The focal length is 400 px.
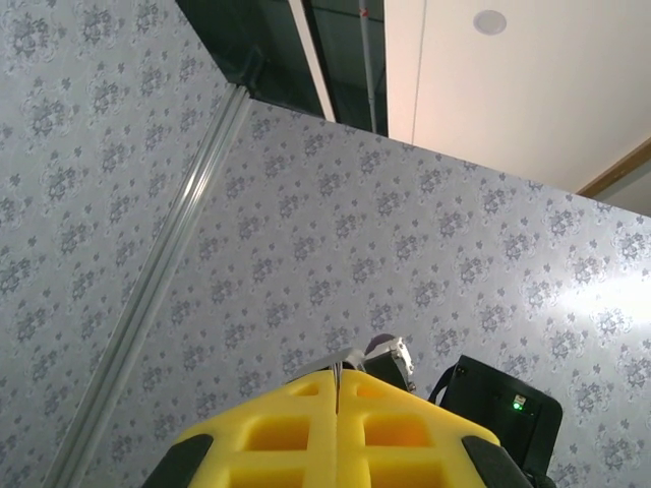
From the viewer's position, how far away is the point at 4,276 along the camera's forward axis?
48.8 cm

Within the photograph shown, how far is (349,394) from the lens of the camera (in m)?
0.078

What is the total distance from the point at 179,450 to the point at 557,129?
278.4 cm

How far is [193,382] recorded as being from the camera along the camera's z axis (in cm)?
71.8

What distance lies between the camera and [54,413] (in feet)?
2.125

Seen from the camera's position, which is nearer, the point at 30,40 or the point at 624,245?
the point at 30,40

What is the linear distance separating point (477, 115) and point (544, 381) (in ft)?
7.315

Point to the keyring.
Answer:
(336, 364)

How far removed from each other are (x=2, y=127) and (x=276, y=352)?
49.7 cm

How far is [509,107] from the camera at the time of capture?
232.6 cm

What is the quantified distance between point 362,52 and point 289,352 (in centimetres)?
271.5

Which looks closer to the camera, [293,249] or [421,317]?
[421,317]

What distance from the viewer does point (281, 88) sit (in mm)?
3524

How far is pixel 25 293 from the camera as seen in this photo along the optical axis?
0.524 meters

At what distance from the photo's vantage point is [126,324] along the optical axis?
2.389ft

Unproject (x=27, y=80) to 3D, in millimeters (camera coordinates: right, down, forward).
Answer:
(-336, -182, 439)

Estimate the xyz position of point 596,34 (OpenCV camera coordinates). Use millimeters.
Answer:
(1135, -899, 1683)
